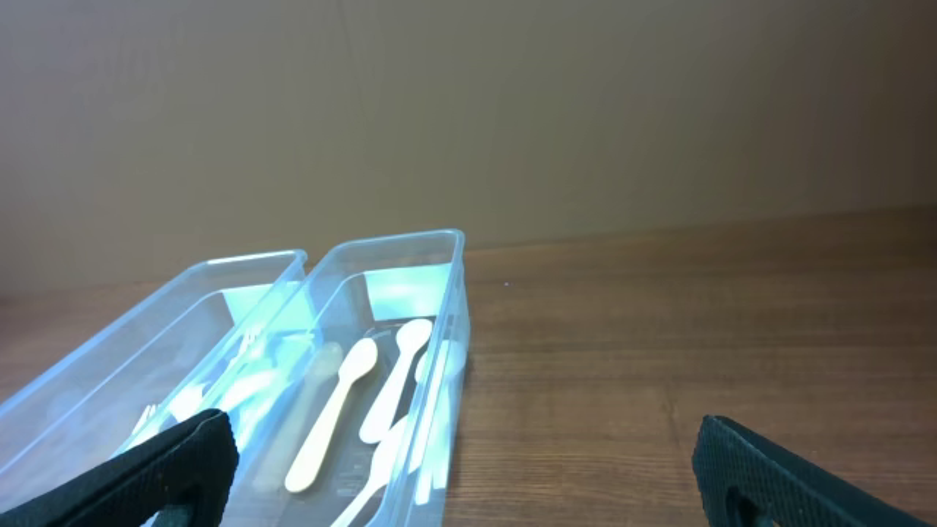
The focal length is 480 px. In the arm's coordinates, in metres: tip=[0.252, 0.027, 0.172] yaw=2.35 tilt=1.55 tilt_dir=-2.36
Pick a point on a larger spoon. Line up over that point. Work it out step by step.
Larger spoon: at (415, 331)
Going straight down, the gripper lands: below the image
Error right in the image: about -0.081 m
Error up in the image: about 0.319 m
Image right, in the arm's axes = (cos(yaw), sin(yaw)) = (cos(2.35), sin(2.35)) = (-0.703, 0.711)
Image up, in the arm's axes = (-sin(yaw), cos(yaw)) = (-0.711, -0.703)
Move = error right * image right + error up * image up = -0.081 * (-0.703, 0.711) + 0.319 * (-0.711, -0.703) = (-0.170, -0.282) m
New position = tip + move = (0.252, 0.027) + (-0.170, -0.282) = (0.082, -0.255) m
Length of the move = sqrt((-0.170)^2 + (-0.282)^2) = 0.329 m
Lined up before moving (within 0.02 m)? 0.329 >= 0.02, so no
